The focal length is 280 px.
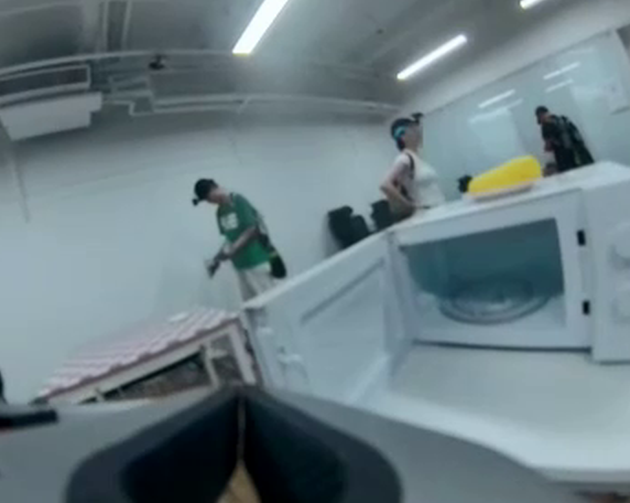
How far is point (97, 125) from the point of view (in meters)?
2.341

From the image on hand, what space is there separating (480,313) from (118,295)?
2.920 m

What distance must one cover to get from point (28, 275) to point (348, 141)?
5.107 m

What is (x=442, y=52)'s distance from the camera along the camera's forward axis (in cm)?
367.9

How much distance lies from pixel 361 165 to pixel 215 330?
14.431 ft

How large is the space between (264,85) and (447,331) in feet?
13.803

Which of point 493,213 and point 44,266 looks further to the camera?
point 44,266

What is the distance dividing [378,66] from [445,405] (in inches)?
243.45

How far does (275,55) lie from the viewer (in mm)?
2812

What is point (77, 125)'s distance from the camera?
2.019 meters

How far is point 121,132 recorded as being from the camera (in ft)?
8.259

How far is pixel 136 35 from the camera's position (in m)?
2.121

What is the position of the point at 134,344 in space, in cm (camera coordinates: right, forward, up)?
(-90.0, 116.3, -49.3)

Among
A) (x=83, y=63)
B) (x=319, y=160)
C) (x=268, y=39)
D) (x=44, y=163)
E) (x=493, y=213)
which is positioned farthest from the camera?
(x=319, y=160)

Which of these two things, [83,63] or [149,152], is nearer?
[83,63]

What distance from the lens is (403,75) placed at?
4185mm

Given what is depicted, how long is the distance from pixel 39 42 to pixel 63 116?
33.06 inches

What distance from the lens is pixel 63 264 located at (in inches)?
77.87

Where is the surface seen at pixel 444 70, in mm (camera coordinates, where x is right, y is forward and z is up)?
(2596, 4710, 3342)

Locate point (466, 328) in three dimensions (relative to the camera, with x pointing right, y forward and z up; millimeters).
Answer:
(294, 516, -143)

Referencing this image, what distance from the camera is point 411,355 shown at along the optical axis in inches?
21.67

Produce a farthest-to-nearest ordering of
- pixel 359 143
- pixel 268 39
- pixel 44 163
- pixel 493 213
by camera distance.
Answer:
1. pixel 359 143
2. pixel 268 39
3. pixel 44 163
4. pixel 493 213

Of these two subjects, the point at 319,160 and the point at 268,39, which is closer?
the point at 268,39
